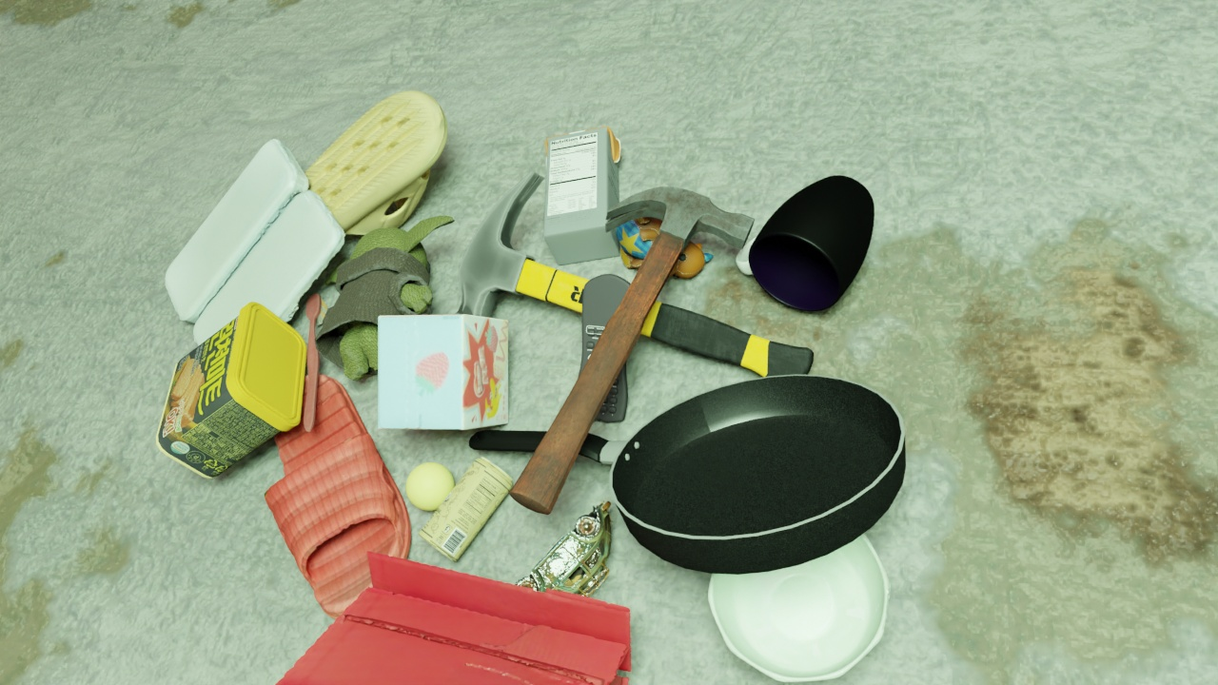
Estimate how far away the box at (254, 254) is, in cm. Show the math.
Opposite edges: (316, 192), (198, 343)
Actual size parallel to the image plane ~ 19.5 cm
Size in pixels = sqrt((316 - 198)**2 + (343 - 192)**2) = 192 px
Focal length ~ 870 px
Distance = focal length * actual size / size in pixels = 870 * 19.5 / 192 = 88.4 cm
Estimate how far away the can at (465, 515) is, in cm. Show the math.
Opposite edges: (498, 467), (436, 549)
Actual size parallel to the image plane ~ 8.4 cm
Size in pixels = sqrt((498 - 436)**2 + (549 - 467)**2) = 103 px
Distance = focal length * actual size / size in pixels = 870 * 8.4 / 103 = 71.0 cm
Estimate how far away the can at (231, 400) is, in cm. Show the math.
Opposite edges: (163, 452), (302, 338)
Actual size parallel to the image plane ~ 16.3 cm
Size in pixels = sqrt((302 - 163)**2 + (452 - 338)**2) = 180 px
Distance = focal length * actual size / size in pixels = 870 * 16.3 / 180 = 78.8 cm
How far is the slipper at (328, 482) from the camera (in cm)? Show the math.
Opposite edges: (317, 386), (407, 555)
Actual size parallel to the image plane ~ 16.5 cm
Size in pixels = sqrt((407 - 317)**2 + (555 - 386)**2) = 191 px
Distance = focal length * actual size / size in pixels = 870 * 16.5 / 191 = 75.2 cm
